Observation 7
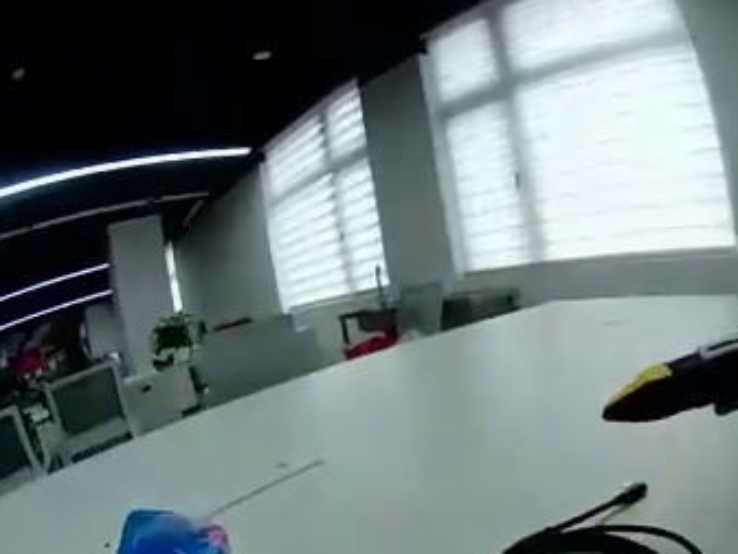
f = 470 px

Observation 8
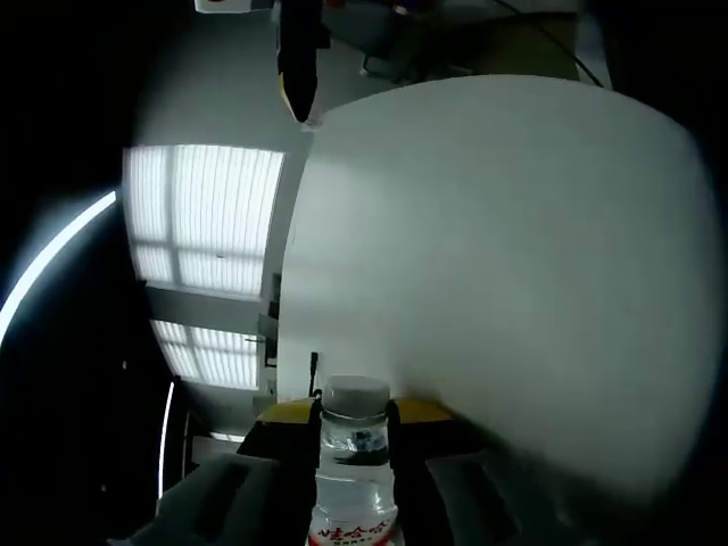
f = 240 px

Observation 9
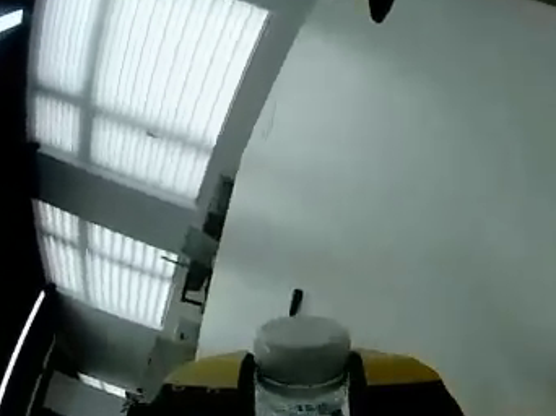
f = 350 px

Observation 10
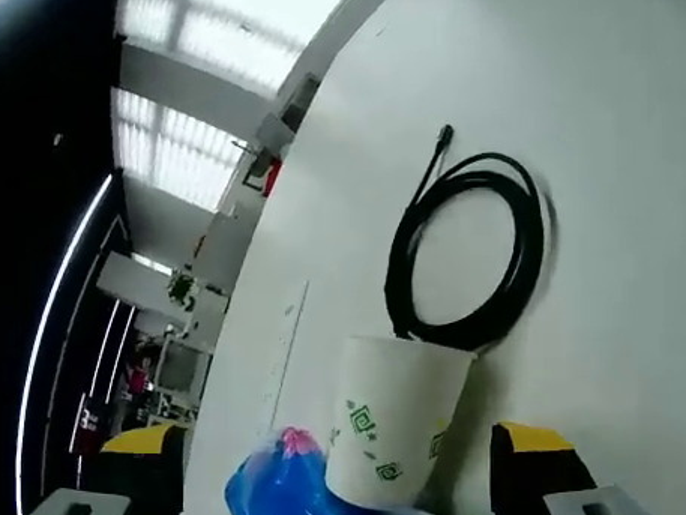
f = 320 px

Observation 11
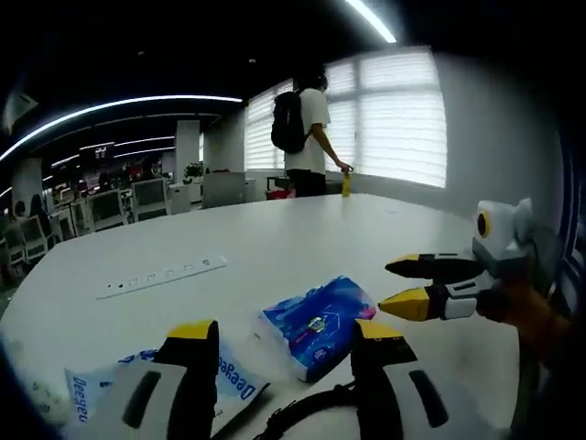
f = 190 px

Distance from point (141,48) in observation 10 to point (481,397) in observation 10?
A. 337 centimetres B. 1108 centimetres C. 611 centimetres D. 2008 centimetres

A

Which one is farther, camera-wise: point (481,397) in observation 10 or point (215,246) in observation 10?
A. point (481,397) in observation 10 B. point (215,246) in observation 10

B

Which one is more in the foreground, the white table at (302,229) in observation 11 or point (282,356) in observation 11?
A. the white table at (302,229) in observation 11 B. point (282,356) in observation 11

B

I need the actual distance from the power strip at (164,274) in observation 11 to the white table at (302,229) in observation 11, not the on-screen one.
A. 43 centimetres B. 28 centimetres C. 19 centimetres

A

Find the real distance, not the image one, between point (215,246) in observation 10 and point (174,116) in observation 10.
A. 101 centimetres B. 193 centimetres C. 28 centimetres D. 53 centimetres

B

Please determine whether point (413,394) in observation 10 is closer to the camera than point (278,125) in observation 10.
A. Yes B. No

A

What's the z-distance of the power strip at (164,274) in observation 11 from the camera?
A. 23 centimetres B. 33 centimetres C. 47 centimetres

B

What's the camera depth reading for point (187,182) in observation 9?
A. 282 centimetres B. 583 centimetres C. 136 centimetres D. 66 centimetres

A

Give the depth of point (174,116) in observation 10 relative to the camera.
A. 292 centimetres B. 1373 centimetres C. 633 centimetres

A

